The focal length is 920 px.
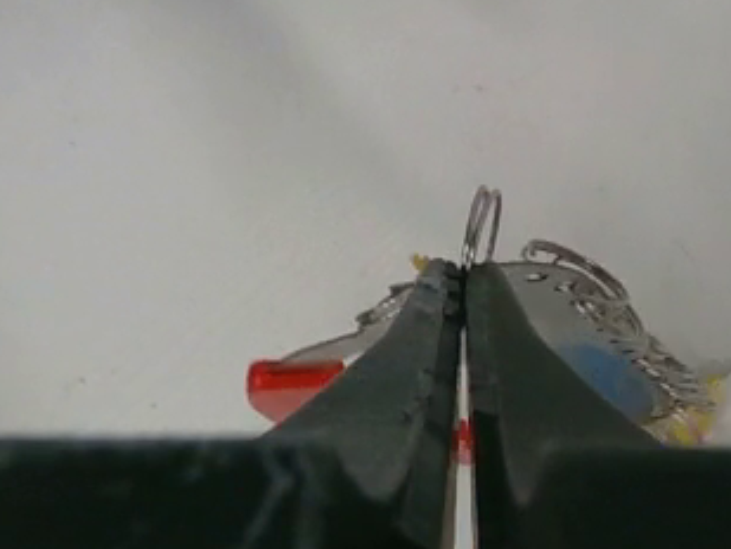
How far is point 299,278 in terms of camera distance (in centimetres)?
37.9

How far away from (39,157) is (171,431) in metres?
0.14

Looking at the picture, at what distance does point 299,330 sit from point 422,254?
0.187 ft

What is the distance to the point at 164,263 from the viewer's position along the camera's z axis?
399 millimetres

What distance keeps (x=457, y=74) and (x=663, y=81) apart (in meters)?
0.09

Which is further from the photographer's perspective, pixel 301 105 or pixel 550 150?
pixel 301 105

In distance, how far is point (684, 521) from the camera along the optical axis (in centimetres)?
3.2

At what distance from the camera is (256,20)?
0.41 metres

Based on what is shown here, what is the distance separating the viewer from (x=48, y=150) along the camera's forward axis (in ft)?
1.42

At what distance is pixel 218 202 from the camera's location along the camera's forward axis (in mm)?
398

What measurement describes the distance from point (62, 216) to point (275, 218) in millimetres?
100

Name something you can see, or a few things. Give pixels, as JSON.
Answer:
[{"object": "keyring", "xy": [479, 223]}]

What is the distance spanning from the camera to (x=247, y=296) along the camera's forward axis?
0.38m

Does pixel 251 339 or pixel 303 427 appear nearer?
pixel 303 427

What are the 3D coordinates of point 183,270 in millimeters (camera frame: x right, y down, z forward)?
(-75, -2, 395)

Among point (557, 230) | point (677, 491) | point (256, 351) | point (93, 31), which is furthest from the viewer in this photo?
point (93, 31)

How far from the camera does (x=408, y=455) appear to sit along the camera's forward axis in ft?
0.25

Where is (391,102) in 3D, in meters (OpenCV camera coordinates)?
(0.011, -0.072, 0.384)
